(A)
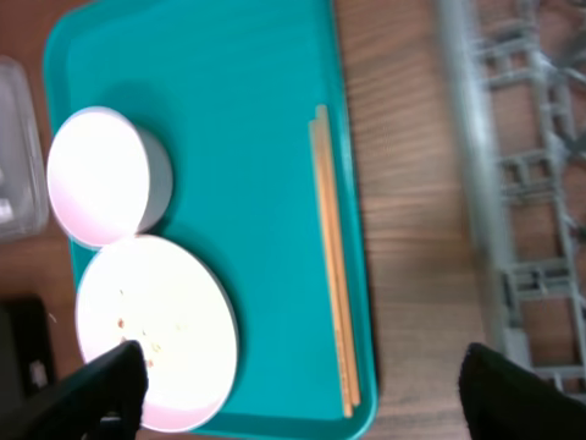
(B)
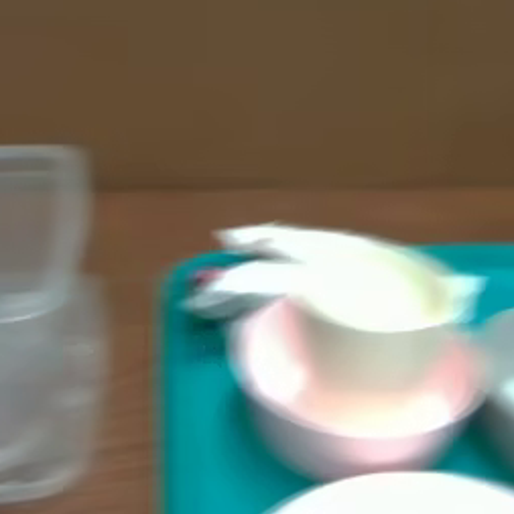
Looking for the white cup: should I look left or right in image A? left
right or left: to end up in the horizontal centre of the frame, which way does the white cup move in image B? left
